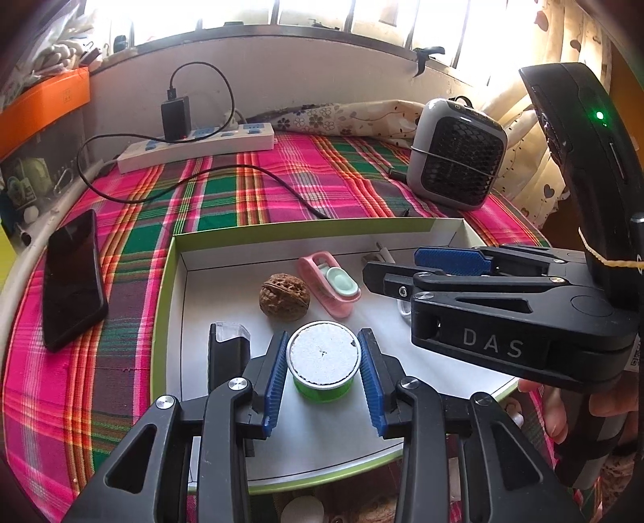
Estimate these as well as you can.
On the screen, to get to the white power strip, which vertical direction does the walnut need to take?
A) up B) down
A

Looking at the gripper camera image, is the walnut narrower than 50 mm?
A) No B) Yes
B

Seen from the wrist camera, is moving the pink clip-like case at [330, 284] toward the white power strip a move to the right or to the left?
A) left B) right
A

